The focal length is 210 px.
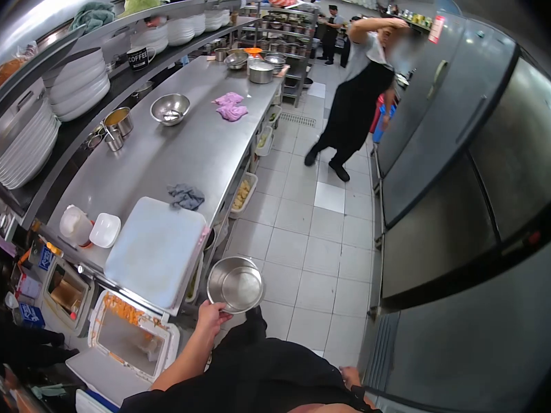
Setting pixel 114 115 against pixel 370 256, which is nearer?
pixel 114 115

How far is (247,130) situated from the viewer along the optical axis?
118.2 centimetres

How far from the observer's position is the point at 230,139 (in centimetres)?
112.3

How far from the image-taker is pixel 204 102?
51.88 inches

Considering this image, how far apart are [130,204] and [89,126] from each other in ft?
1.64

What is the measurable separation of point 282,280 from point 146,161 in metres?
1.32

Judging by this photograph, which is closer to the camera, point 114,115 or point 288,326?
point 114,115

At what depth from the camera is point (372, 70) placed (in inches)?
46.04

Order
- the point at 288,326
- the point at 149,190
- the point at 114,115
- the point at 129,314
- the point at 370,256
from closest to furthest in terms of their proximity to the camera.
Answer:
the point at 129,314
the point at 149,190
the point at 114,115
the point at 288,326
the point at 370,256

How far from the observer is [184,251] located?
0.72 metres

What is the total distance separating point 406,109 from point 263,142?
1.48 meters

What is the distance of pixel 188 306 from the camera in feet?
2.86

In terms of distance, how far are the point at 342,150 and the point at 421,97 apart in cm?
100.3

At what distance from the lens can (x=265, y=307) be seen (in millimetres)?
1439

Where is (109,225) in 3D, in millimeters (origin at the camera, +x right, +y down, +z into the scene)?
(-701, 80, 691)

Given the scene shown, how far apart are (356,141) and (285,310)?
65.22 inches

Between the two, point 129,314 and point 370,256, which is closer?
point 129,314

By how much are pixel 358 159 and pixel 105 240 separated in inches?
103.96

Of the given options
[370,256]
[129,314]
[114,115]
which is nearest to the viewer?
[129,314]

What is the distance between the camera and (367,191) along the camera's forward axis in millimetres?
2208

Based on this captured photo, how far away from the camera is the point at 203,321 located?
47.1 centimetres

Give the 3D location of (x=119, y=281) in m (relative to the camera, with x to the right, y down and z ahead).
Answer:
(-0.606, 0.294, 0.618)

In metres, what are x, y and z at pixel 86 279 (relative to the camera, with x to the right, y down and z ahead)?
(-1.004, 0.388, 0.737)
